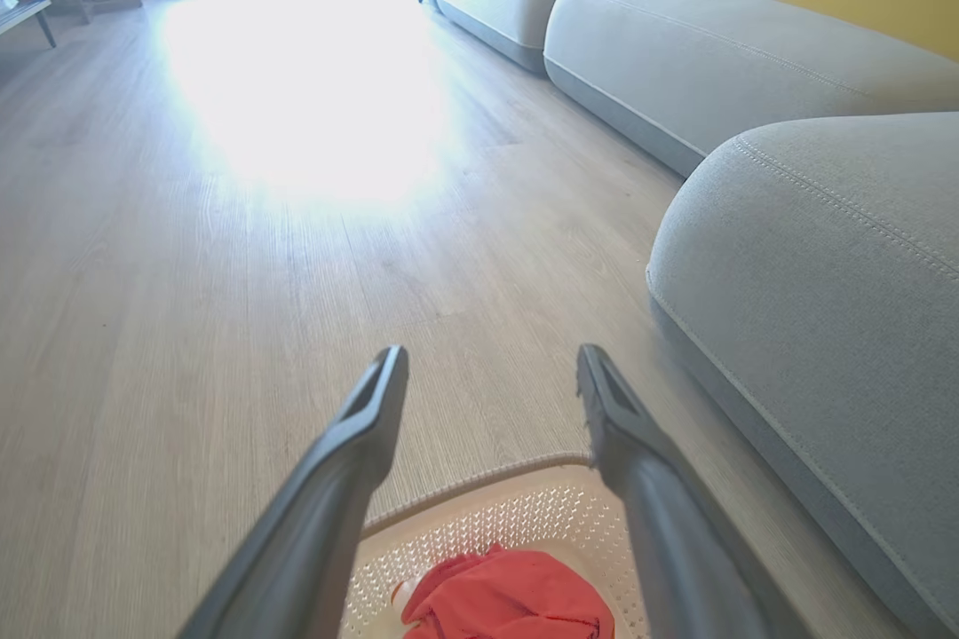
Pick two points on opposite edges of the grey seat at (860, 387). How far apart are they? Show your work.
True size ≈ 49.2 cm
Endpoints: (860, 116), (860, 574)
Apparent size = 574 − 116 = 458 px
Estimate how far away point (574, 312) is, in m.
0.757
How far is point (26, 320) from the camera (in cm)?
65.9
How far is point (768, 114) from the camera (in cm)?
83.9
